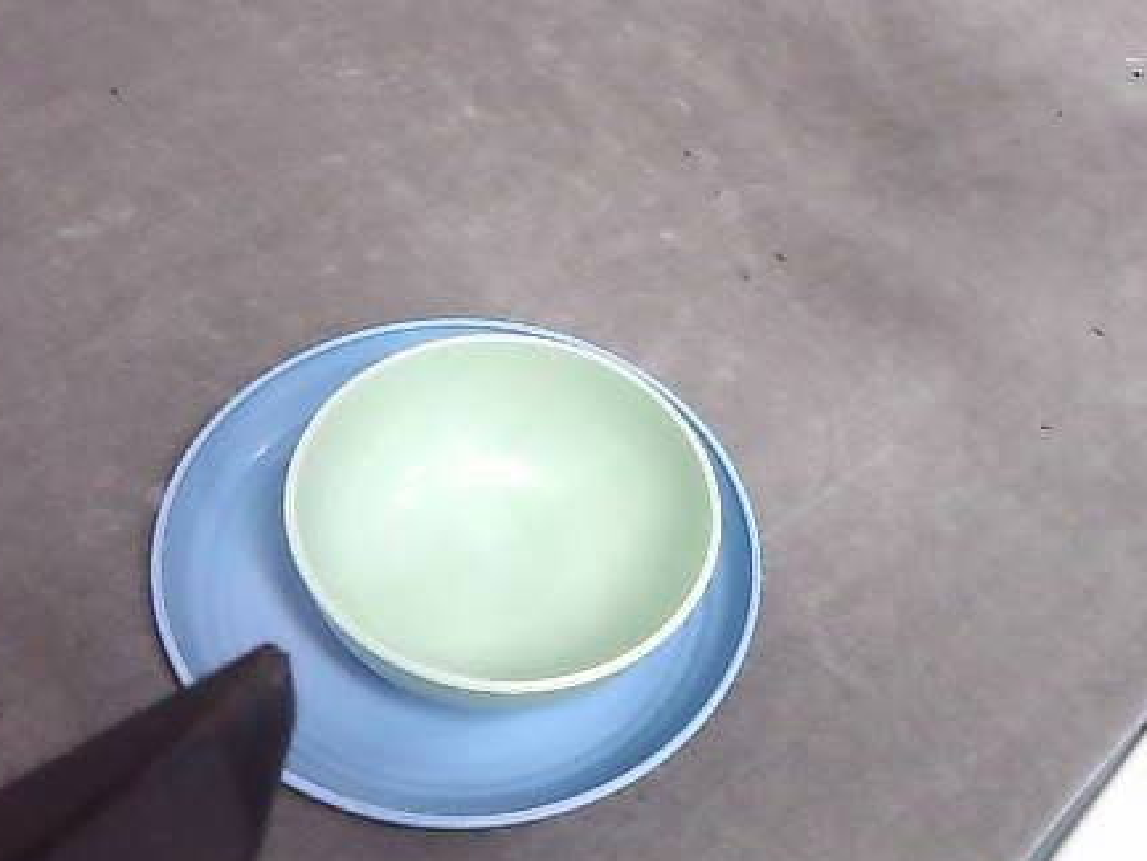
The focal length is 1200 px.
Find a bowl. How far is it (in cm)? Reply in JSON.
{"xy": [501, 512], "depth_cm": 44.3}
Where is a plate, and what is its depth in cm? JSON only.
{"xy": [390, 753], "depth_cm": 38.1}
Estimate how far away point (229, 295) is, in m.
0.49
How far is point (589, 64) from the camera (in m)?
0.65
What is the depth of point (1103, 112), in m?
0.74
